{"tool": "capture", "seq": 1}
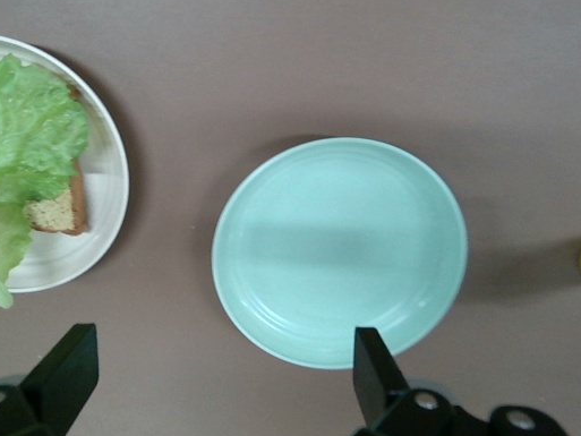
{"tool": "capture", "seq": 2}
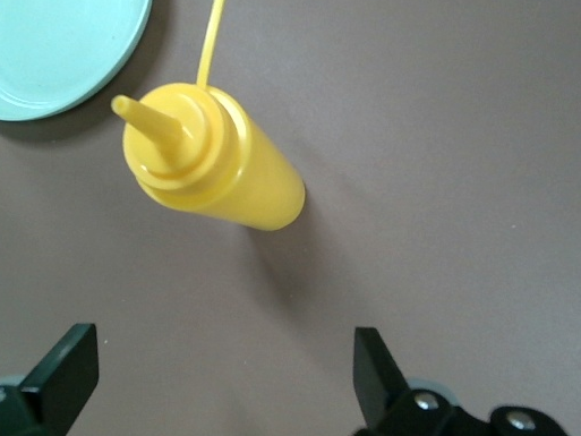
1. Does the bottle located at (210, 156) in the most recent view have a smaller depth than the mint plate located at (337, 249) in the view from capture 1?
yes
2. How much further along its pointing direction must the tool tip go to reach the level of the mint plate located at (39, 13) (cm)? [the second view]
approximately 22.2 cm
